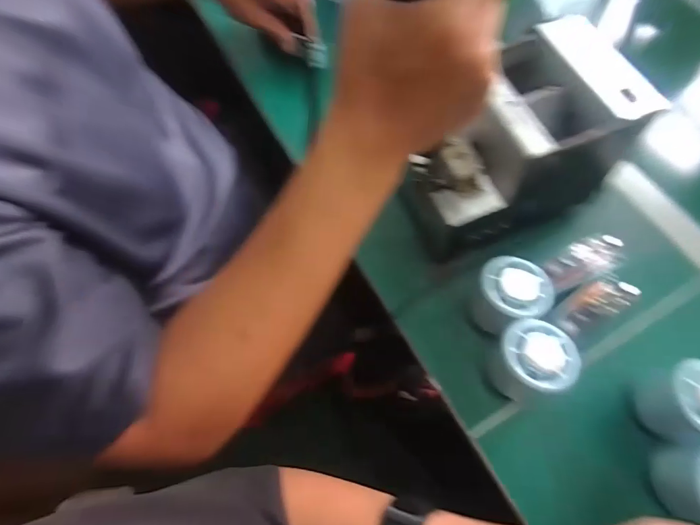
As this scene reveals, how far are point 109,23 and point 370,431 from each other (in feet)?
1.828

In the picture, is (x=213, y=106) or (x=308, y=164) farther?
(x=213, y=106)

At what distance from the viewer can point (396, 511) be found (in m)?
0.306

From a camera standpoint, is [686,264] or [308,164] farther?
[686,264]

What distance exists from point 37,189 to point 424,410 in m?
0.486

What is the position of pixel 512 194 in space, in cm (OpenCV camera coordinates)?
(14.2, -5.9, 33.7)

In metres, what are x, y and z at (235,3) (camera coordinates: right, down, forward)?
(-0.143, -0.330, 0.516)

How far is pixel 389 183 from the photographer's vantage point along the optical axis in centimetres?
26.8

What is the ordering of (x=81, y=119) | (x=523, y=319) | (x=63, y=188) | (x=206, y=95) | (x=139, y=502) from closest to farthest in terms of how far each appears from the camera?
1. (x=139, y=502)
2. (x=63, y=188)
3. (x=81, y=119)
4. (x=523, y=319)
5. (x=206, y=95)

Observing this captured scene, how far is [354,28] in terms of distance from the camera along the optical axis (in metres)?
0.222

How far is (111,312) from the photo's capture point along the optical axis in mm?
243

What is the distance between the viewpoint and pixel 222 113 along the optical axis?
1.176 m

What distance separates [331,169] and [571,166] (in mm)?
260

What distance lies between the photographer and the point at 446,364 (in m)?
0.375

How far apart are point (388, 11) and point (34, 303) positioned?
24.1 cm

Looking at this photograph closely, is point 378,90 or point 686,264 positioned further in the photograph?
point 686,264

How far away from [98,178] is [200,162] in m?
0.172

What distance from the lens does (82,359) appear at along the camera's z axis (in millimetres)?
227

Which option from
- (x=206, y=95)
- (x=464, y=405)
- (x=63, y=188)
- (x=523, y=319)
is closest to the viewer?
(x=63, y=188)

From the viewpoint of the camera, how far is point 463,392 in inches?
14.31

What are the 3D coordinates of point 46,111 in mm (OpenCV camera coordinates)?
(-188, -94, 258)

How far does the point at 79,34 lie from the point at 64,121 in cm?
10.3

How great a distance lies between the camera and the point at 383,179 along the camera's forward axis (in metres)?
0.262
